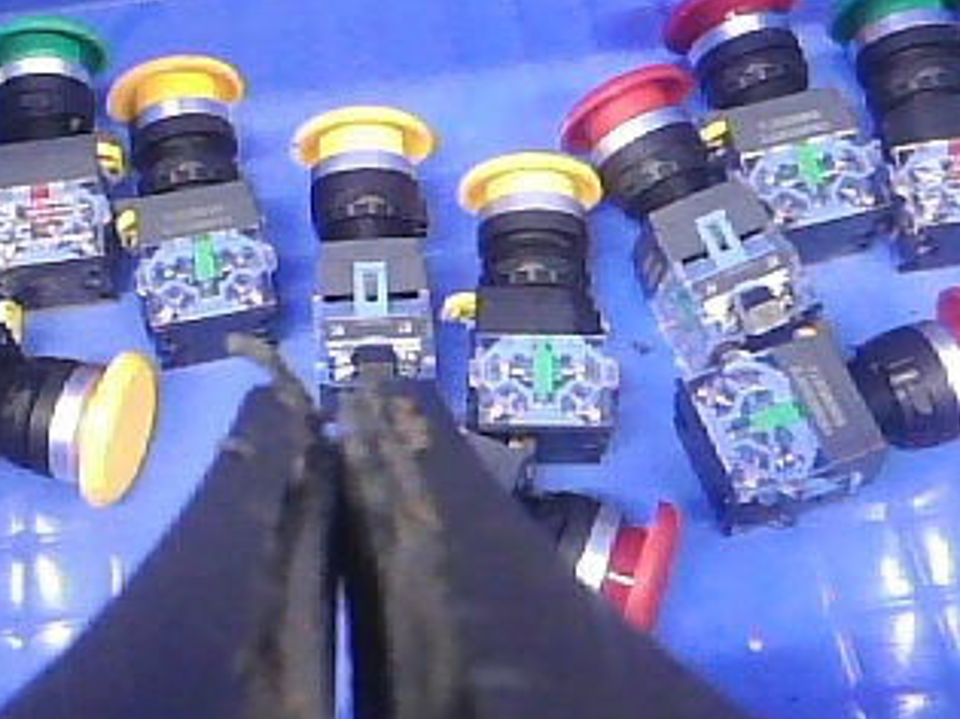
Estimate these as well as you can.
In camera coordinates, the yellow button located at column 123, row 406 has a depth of 14 inches.
